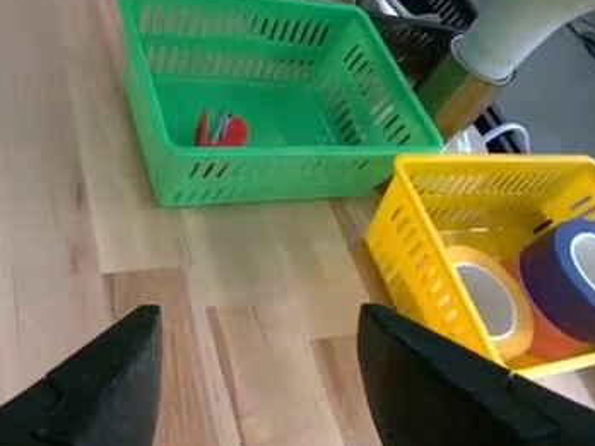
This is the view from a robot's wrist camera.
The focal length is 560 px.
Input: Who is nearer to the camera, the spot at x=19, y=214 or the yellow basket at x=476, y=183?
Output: I'd say the spot at x=19, y=214.
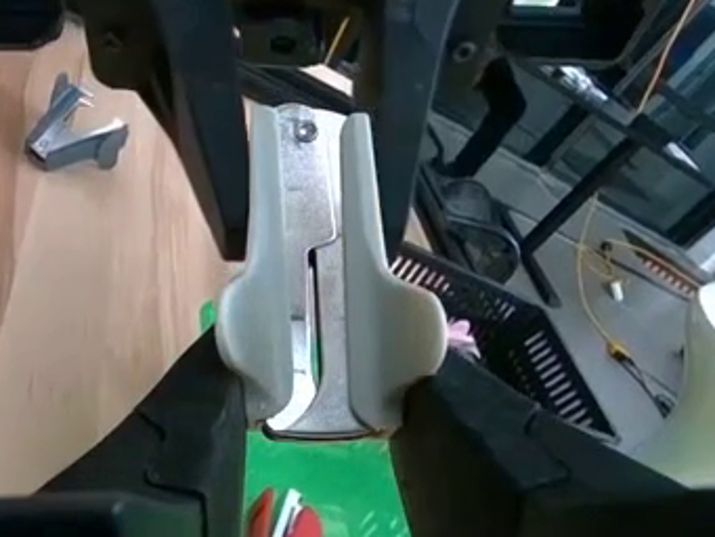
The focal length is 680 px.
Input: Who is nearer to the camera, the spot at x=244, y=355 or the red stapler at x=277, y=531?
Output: I'd say the spot at x=244, y=355.
